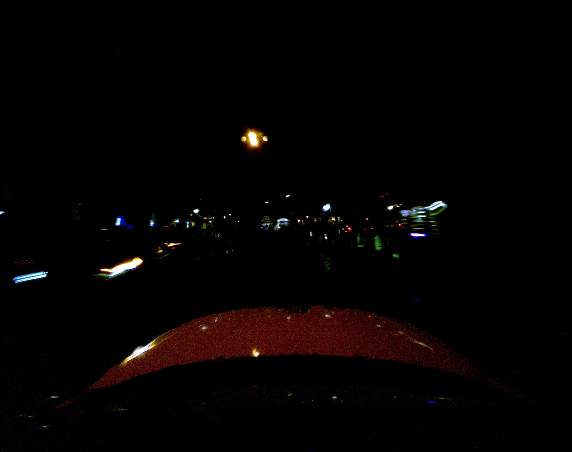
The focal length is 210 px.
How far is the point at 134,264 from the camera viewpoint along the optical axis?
4.06 meters

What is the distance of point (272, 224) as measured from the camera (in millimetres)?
32123

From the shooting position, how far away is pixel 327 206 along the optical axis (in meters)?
23.0

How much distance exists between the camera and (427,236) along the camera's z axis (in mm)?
7674

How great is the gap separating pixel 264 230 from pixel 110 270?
92.8 ft

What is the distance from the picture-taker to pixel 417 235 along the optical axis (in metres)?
8.28

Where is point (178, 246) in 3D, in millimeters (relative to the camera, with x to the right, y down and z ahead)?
(-2741, 527, 5252)

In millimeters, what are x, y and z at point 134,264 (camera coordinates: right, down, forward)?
(-2918, 726, 4007)

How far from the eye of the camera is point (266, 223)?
105 ft

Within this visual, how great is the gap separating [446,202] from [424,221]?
3.82ft

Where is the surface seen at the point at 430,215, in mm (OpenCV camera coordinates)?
(5112, -348, 7789)

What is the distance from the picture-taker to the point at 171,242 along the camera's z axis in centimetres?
515

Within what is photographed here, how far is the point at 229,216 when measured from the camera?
33.1 m

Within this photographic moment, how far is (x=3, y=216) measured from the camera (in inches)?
322

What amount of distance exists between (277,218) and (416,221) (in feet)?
86.6

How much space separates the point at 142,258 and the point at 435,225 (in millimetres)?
8822

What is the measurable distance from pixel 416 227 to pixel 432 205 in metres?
1.35
